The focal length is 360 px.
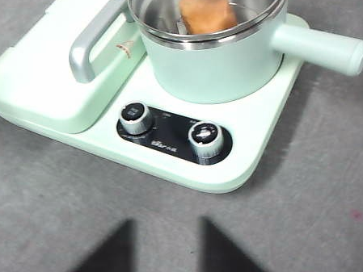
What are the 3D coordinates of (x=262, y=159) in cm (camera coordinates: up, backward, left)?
(-2.7, -40.6, -8.9)

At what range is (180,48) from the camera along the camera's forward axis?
343mm

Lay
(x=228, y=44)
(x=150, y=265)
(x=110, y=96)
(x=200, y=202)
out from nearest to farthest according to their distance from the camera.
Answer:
(x=228, y=44)
(x=150, y=265)
(x=200, y=202)
(x=110, y=96)

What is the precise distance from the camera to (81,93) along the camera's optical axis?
399 mm

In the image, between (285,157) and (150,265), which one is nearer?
(150,265)

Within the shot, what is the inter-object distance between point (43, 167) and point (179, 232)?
202mm

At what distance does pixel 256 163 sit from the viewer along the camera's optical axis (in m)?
0.354

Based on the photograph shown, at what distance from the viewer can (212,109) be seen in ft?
1.289

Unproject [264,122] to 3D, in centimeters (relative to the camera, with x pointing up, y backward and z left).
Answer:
(1.4, -37.2, -8.4)

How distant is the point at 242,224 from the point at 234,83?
0.143 metres

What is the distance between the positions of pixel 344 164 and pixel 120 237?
1.111ft

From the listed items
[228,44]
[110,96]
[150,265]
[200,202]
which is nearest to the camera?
[228,44]

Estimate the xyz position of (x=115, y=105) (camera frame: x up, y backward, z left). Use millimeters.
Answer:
(36, -423, 77)

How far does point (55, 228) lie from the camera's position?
0.403 meters

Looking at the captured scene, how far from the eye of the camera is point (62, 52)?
0.448m

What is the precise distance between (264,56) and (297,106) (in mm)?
104

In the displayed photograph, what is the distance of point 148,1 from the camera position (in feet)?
1.286

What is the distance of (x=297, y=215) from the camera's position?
0.364 m

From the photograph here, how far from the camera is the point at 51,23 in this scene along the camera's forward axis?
19.41 inches

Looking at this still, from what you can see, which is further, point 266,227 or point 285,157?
point 285,157

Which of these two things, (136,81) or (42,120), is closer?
(42,120)

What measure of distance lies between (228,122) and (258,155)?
0.156 ft

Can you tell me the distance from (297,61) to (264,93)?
2.22 inches
